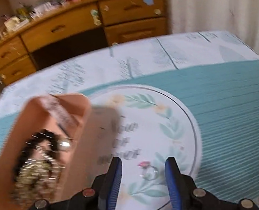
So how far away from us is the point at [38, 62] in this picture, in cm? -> ~92.7 cm.
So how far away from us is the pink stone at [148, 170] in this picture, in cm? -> ~16.6 cm.
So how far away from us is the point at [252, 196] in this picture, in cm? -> ~11.6 cm.
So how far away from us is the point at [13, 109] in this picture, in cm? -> ~30.1 cm.
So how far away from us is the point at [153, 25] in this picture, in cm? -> ~82.7 cm.
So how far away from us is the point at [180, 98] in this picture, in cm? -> ~22.6 cm.
